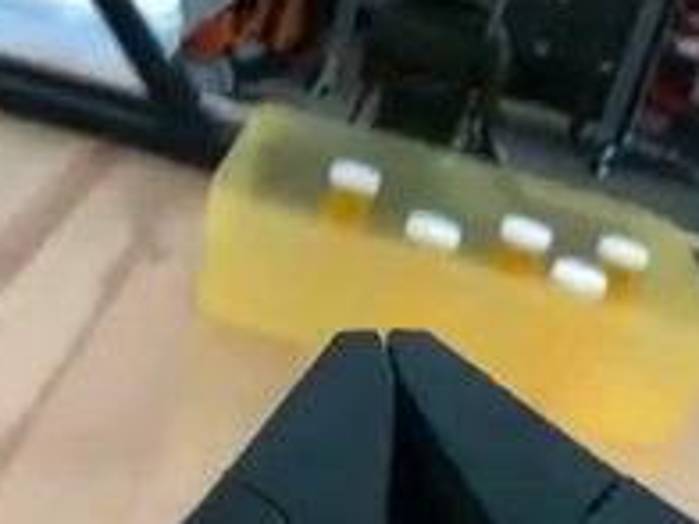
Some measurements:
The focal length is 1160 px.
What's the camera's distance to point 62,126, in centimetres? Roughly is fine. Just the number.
75

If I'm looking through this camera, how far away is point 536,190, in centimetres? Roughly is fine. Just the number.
69

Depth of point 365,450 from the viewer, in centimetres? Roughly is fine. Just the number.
8

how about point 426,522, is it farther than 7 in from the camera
no

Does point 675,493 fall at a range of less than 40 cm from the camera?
no

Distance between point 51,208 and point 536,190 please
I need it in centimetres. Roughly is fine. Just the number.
28

